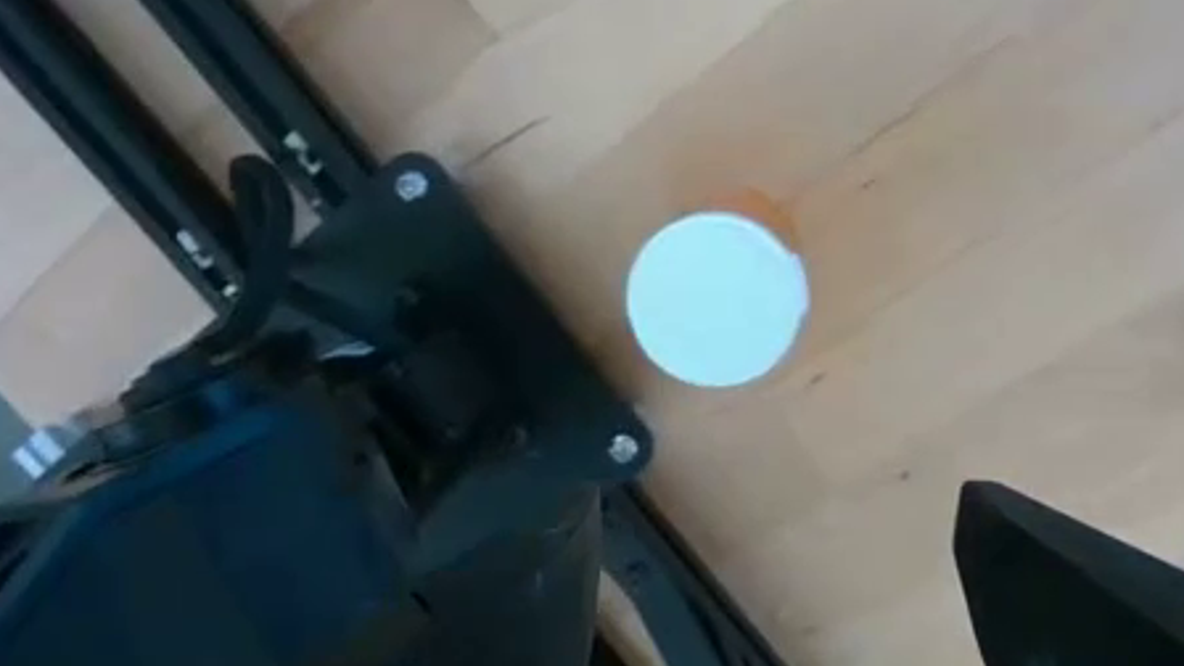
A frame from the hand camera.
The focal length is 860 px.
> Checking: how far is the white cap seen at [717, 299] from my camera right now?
Somewhere near 22.3 cm.
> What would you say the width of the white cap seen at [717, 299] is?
Something like 4.8 cm.
